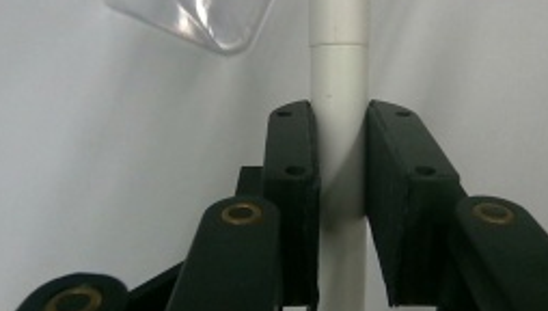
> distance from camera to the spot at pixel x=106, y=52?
Around 6.9 inches.
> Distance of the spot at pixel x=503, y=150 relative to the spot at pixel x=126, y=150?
Around 5.2 inches.
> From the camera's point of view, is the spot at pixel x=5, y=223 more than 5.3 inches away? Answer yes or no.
Yes.
